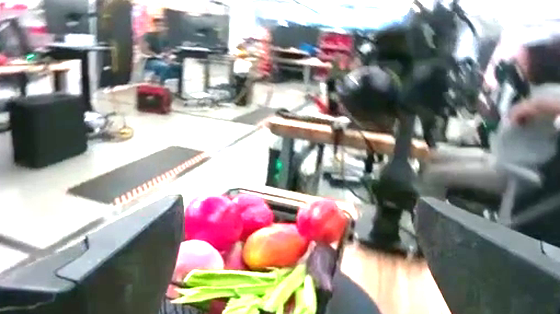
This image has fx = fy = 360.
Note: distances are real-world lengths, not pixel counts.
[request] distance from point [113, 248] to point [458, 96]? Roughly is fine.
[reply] Best guess: 46 cm.
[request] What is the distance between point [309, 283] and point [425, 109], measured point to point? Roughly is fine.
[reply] The distance is about 26 cm.
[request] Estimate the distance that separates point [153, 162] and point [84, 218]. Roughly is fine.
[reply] Best guess: 115 cm.
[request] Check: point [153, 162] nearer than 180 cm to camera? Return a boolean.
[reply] False
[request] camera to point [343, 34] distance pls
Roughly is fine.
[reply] Roughly 528 cm.
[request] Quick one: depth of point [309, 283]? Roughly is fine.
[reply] The depth is 42 cm.
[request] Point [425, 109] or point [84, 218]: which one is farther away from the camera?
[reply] Point [84, 218] is farther.
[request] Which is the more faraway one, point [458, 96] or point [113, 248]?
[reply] I think point [458, 96].
